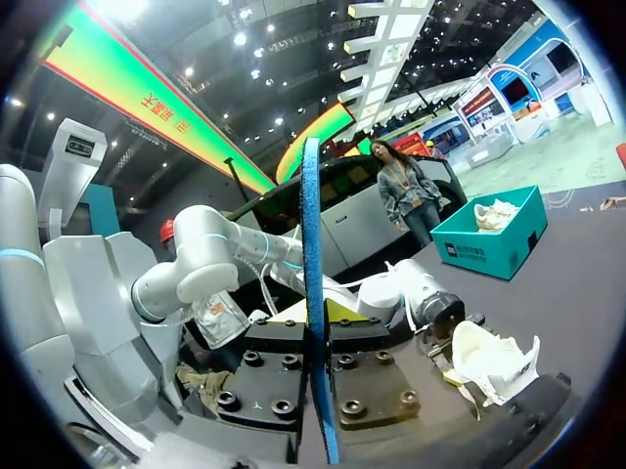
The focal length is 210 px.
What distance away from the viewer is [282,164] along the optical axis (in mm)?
6406

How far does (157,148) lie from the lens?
4.243m

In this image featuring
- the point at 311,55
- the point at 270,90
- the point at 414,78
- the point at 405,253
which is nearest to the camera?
the point at 405,253

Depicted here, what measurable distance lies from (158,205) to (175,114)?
291.6cm

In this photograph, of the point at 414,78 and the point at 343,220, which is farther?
the point at 414,78

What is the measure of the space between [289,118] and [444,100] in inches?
266.73

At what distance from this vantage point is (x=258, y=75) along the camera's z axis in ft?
14.094

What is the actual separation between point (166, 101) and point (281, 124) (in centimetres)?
385.3

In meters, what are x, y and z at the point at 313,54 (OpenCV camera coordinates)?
(-0.112, -4.741, 4.319)

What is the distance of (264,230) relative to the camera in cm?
281.8

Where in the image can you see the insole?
(311, 283)

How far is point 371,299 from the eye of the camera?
1.432 feet

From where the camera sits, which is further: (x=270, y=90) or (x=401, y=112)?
(x=401, y=112)

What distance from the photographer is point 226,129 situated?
5419 millimetres

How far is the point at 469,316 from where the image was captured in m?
0.366

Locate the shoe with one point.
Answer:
[494,357]

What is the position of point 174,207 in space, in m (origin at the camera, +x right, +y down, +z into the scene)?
(-4.483, -0.542, 5.388)

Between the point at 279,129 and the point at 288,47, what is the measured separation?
3006 millimetres

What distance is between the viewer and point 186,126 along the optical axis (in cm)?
454.1
